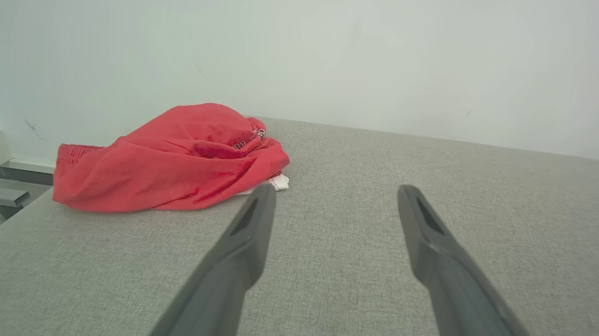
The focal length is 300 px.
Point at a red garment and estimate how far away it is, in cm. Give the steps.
Position in the image: (197, 156)
Endpoints: (57, 201), (264, 132)
Size in pixels = sqrt((264 - 57)**2 + (201 - 132)**2) = 218 px
Physical size ~ 21.2 cm
Depth = focal length * physical size / size in pixels = 300 * 21.2 / 218 = 29.2 cm
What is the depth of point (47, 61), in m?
0.647
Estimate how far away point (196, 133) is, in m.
0.320
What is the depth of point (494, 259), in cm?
25.8
